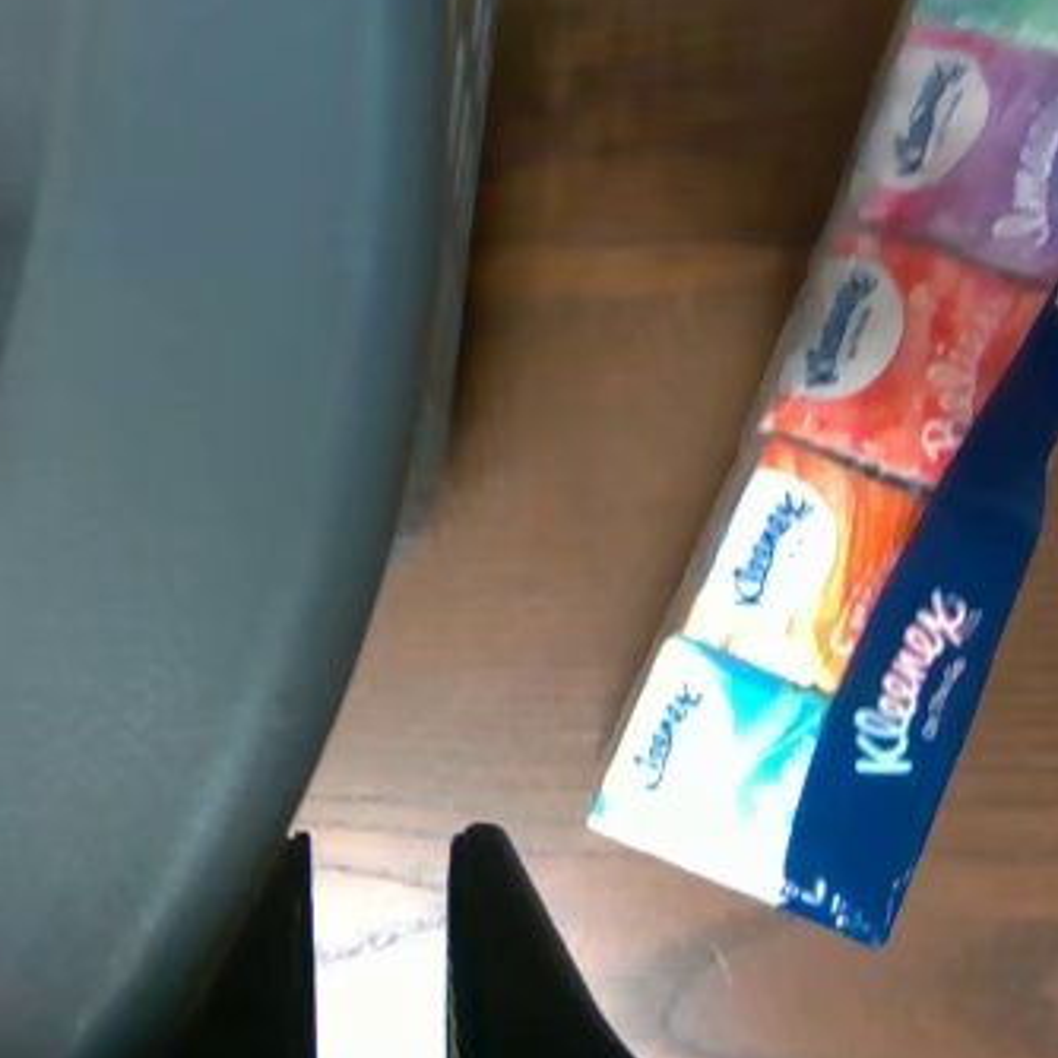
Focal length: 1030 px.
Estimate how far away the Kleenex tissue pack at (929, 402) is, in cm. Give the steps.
Actual size ≈ 6.6 cm
Edges: (779, 342), (1049, 451)
Apparent size = √((1049 - 779)² + (451 - 342)²) = 291 px
Depth = focal length × actual size / apparent size = 1030 × 6.6 / 291 = 23.4 cm
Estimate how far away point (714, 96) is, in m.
0.32
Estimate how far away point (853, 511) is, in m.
0.24
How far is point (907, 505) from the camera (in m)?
0.24
